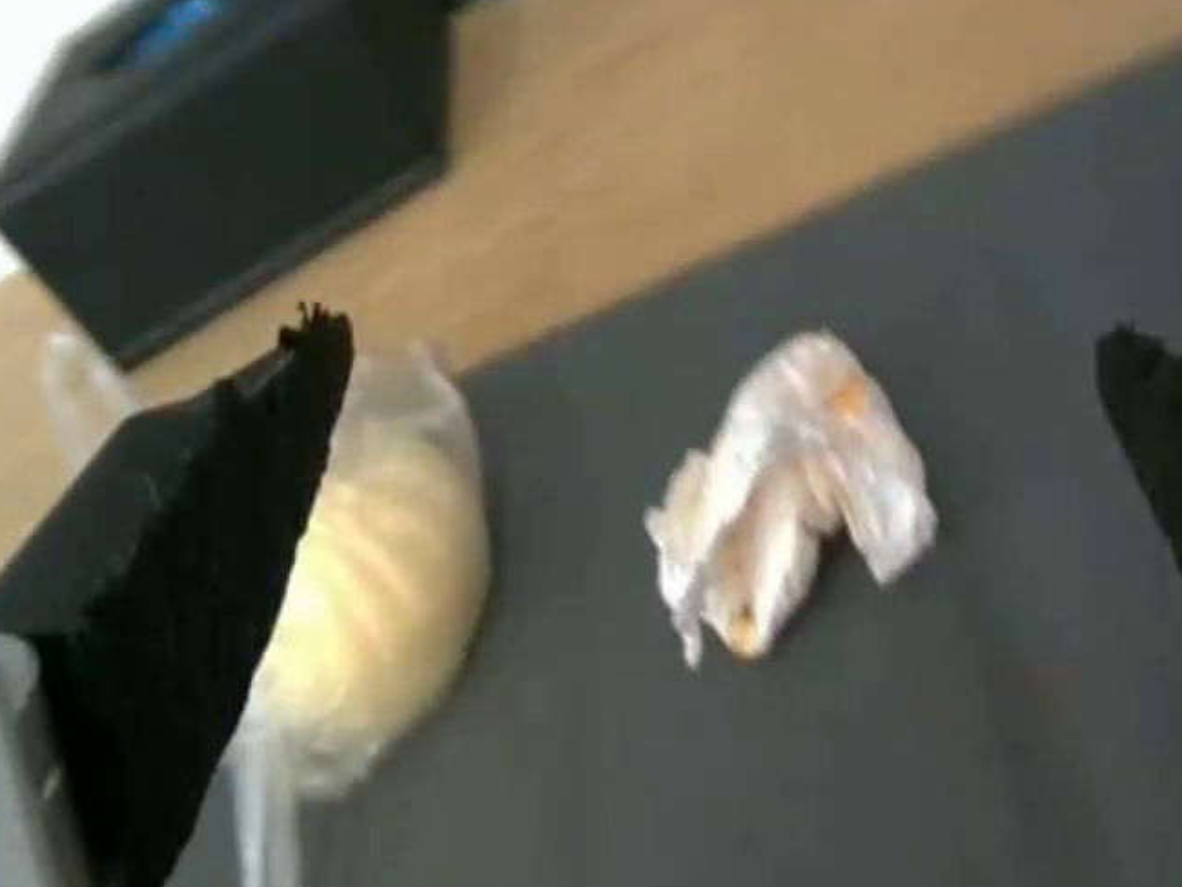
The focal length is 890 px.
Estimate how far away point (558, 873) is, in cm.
22.9
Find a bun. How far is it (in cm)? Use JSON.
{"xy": [370, 583], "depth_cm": 25.2}
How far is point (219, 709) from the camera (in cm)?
8.8
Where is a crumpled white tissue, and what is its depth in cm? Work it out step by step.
Pixel: (791, 494)
Edges: (655, 566), (900, 425)
Span in pixels = √((900 − 655)² + (566 − 425)²) = 283 px
Physical span ≈ 7.2 cm
Depth = focal length × physical span ÷ span in pixels = 890 × 7.2 ÷ 283 = 22.6 cm
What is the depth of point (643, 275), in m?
0.34
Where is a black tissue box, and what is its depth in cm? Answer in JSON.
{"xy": [230, 144], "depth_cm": 41.3}
